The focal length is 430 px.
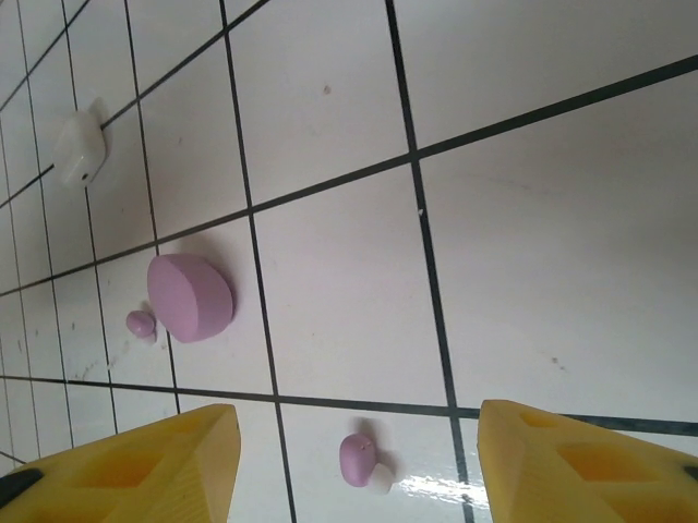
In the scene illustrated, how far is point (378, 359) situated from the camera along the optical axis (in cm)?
18.4

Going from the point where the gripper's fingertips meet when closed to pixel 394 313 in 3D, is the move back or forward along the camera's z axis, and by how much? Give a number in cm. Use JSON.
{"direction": "forward", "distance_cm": 8.5}

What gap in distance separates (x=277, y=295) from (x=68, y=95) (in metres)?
0.297

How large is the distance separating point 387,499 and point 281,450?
6.6cm

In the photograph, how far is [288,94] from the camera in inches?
8.14

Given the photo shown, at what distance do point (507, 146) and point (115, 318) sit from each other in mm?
313

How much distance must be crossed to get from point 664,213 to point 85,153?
35.0cm

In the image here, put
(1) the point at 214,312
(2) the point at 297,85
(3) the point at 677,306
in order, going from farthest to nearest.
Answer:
(1) the point at 214,312 → (2) the point at 297,85 → (3) the point at 677,306

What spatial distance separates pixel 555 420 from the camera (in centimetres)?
7.8

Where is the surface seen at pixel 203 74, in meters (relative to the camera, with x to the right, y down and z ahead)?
(-0.084, -0.111, 0.247)

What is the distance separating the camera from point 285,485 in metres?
0.225

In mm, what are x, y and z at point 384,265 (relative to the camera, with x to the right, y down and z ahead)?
(15, 0, 179)

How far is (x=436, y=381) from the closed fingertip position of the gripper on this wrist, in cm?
8.2

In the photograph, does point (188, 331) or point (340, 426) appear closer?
point (340, 426)

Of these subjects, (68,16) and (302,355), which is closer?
(302,355)

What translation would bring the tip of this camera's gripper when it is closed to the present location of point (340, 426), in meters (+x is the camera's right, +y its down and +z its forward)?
(-0.006, 0.040, 0.106)

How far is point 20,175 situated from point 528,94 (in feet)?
1.679

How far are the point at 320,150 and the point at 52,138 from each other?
0.329 m

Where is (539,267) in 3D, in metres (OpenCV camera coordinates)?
(0.063, 0.000, 0.142)

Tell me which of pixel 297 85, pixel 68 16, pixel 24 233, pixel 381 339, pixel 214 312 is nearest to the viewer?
pixel 381 339

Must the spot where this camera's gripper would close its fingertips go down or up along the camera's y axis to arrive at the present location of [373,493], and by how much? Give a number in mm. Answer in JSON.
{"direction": "down", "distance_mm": 63}

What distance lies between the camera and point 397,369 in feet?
0.585

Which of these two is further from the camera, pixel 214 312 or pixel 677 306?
pixel 214 312

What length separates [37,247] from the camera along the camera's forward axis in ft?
1.414

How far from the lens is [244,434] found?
0.797 ft

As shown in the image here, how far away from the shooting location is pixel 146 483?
6.0 centimetres

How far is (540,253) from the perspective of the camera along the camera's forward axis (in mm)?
142
